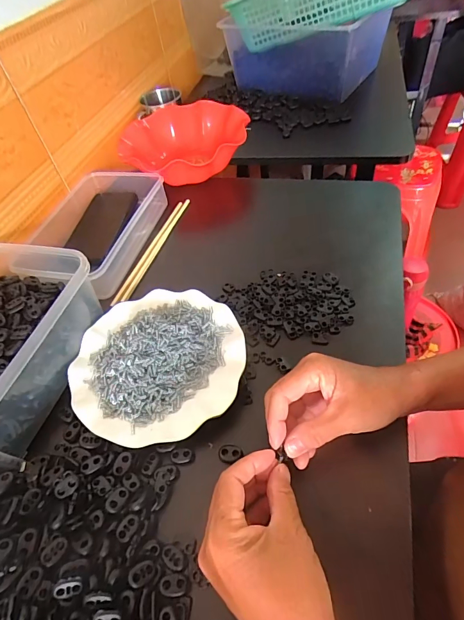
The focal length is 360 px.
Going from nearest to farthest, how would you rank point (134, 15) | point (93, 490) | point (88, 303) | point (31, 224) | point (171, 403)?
1. point (93, 490)
2. point (171, 403)
3. point (88, 303)
4. point (31, 224)
5. point (134, 15)

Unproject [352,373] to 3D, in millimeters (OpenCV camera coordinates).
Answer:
(100, 52, 301)

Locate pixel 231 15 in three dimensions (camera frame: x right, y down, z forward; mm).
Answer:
(-2, -590, 731)

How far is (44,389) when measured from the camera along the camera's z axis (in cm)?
37.0

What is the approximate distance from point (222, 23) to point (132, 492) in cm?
87.4

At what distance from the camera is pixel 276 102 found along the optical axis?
2.547ft

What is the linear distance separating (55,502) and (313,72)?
0.843 meters

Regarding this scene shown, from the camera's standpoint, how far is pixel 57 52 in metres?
0.550

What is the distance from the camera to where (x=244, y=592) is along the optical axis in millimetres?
217

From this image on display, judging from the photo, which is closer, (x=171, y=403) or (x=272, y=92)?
(x=171, y=403)

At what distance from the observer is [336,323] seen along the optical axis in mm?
406

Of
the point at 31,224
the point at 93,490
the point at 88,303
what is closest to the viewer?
the point at 93,490

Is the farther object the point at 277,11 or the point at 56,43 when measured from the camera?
the point at 277,11

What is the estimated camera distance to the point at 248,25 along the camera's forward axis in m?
0.727

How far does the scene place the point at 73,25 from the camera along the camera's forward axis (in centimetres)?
57.9

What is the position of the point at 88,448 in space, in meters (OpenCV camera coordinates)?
(-0.133, 0.129, 0.339)

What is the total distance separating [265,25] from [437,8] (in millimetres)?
861

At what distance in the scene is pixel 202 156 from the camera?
0.703 m

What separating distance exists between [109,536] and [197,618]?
0.088 metres

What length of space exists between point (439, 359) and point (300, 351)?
0.131 m

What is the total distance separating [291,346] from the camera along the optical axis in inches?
15.78

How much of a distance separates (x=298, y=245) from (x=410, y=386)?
0.963ft

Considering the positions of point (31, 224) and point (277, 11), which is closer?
point (31, 224)
